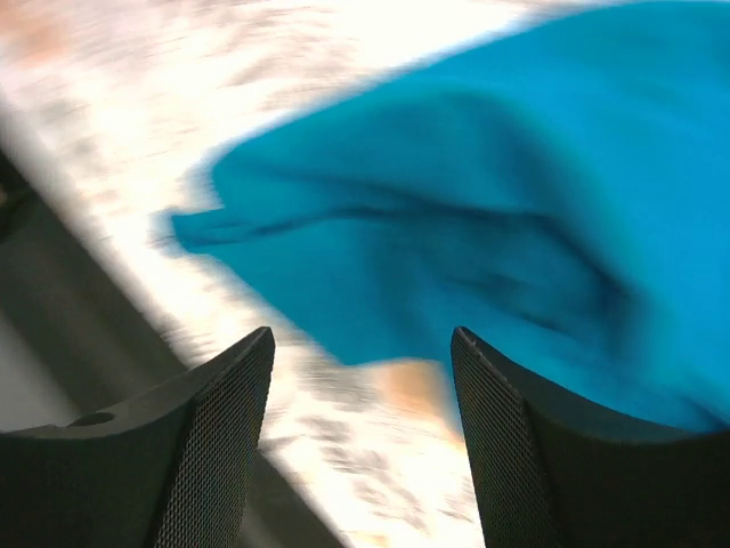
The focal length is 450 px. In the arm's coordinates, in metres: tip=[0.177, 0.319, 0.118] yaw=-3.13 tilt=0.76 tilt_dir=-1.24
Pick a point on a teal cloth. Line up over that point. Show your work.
Teal cloth: pixel (526, 191)
Going straight down, the gripper lands at: (415, 287)
Error right in the picture ≈ 0.053 m
Error up in the picture ≈ 0.048 m
Picture right, in the arm's axes = (cos(yaw), sin(yaw)) = (cos(-3.13), sin(-3.13)) = (-1.000, -0.012)
Picture up, in the arm's axes = (-sin(yaw), cos(yaw)) = (0.012, -1.000)
Move = error right * picture right + error up * picture up = 0.053 * (-1.000, -0.012) + 0.048 * (0.012, -1.000) = (-0.052, -0.049) m
Target = tip + move = (0.177, 0.319) + (-0.052, -0.049) = (0.125, 0.270) m
Distance to move = sqrt((-0.052)^2 + (-0.049)^2) = 0.071 m
Lined up to begin with (within 0.02 m)? 0.071 >= 0.02, so no
